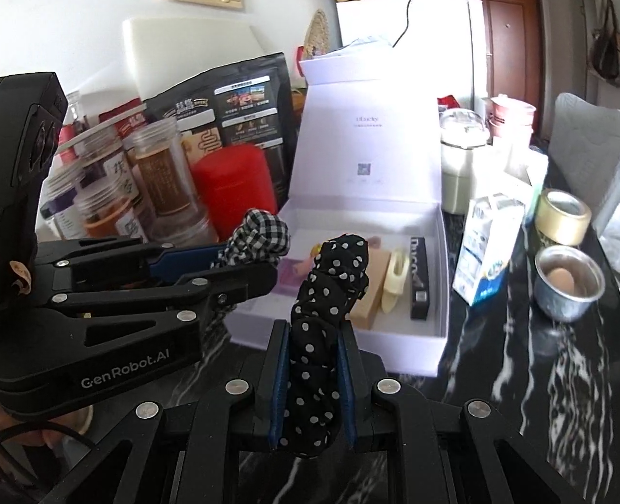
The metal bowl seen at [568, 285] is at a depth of 25.1 centimeters.
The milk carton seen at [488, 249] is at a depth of 25.9 centimeters.
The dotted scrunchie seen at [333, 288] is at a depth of 12.0 centimeters.
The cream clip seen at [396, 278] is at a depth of 31.4 centimeters.
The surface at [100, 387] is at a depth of 6.7 centimeters.
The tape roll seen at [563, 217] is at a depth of 33.3 centimeters.
